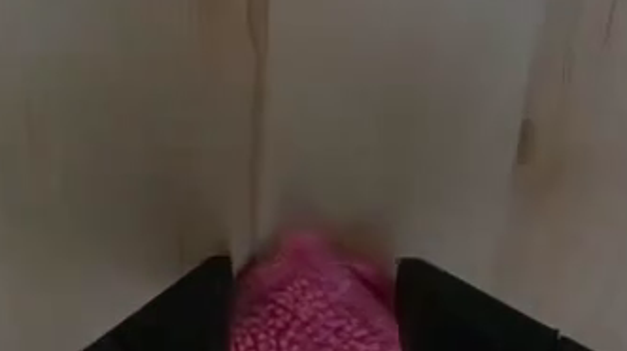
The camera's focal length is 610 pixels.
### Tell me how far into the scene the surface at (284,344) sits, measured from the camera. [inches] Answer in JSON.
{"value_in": 4}

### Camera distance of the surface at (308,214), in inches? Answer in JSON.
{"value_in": 4}

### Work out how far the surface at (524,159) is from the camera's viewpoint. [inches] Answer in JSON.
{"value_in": 4}

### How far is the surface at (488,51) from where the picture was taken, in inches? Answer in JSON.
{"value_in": 4}

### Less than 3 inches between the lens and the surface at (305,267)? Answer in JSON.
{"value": false}

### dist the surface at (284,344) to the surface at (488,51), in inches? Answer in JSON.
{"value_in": 2}

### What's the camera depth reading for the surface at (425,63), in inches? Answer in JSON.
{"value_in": 4}

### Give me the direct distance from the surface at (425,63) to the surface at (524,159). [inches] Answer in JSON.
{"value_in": 1}

